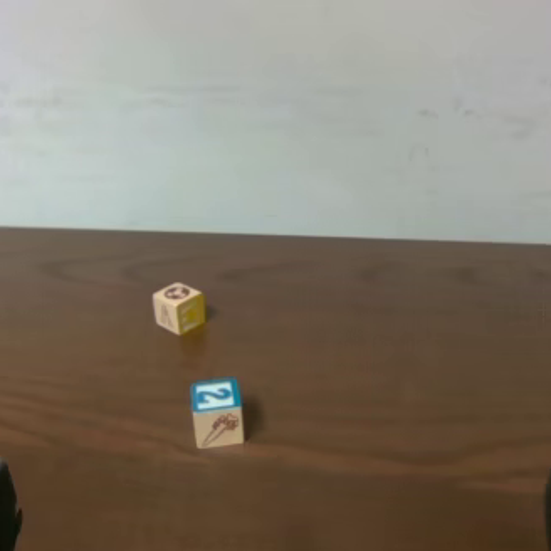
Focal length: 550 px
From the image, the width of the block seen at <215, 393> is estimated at 2.8 centimeters.
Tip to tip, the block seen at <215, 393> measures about 4.0 centimeters.
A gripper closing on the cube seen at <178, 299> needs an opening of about 4.0 centimeters.
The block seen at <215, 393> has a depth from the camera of 33.9 centimeters.
